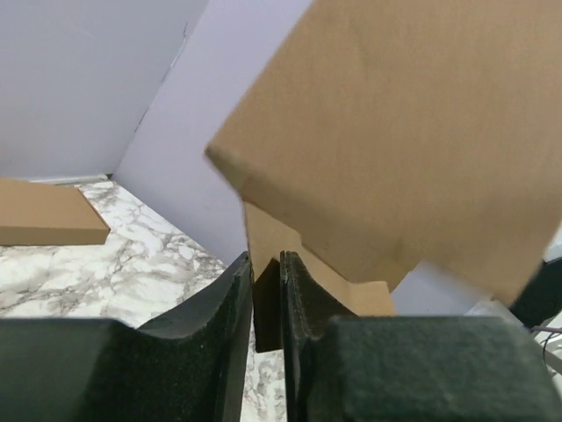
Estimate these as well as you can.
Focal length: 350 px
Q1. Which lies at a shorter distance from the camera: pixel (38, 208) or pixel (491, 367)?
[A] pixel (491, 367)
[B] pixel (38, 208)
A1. A

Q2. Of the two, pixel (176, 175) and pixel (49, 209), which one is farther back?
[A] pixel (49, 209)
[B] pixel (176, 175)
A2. B

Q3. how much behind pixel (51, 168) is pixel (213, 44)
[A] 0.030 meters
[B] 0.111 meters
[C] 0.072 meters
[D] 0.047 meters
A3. B

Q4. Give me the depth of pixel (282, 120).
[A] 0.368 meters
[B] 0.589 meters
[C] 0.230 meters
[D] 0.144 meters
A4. D

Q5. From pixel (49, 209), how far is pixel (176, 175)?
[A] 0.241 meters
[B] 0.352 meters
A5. B

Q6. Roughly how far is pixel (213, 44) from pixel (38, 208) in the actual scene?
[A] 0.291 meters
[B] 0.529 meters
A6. B

